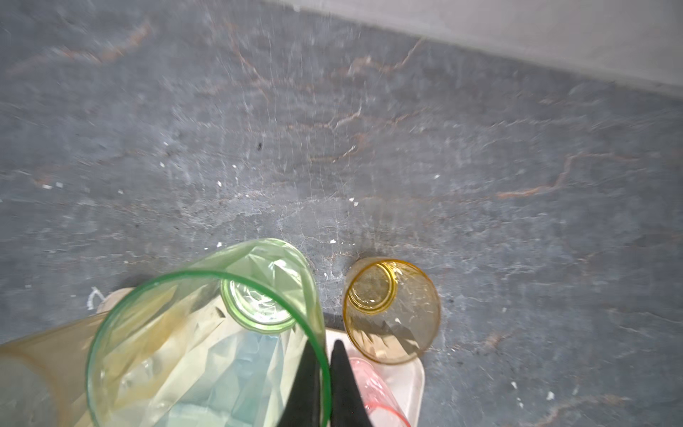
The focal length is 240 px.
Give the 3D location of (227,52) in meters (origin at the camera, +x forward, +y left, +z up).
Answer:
(0.295, 0.125, 0.186)

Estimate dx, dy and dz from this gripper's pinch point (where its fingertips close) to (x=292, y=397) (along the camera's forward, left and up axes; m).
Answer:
(-0.030, 0.011, 0.004)

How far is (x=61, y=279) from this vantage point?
0.929 ft

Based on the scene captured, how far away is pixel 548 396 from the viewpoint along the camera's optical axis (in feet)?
0.97

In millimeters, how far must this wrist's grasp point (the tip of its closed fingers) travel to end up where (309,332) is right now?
21

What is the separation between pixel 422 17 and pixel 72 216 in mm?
484

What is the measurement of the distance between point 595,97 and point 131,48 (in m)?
0.59

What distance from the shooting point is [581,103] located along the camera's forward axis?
309mm

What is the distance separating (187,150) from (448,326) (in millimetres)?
378

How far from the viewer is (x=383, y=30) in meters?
0.30

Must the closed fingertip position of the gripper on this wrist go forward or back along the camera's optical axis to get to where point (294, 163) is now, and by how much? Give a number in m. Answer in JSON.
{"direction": "forward", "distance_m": 0.199}

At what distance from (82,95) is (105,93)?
27 mm

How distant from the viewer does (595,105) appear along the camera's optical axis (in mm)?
309

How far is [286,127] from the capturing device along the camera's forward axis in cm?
29.5

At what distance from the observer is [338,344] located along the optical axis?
9.2 cm

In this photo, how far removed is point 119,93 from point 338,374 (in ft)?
1.25

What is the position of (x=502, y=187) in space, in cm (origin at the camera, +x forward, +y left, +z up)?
(30.2, -21.9, 3.1)

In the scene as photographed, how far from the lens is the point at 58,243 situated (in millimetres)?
284

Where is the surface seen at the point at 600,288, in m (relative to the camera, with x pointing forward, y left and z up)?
(0.302, -0.343, -0.087)

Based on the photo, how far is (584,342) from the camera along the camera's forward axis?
0.30 m

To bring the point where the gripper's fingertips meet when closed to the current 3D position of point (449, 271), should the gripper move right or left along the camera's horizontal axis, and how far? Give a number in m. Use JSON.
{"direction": "right", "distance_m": 0.149}

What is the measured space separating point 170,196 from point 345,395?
11.97 inches
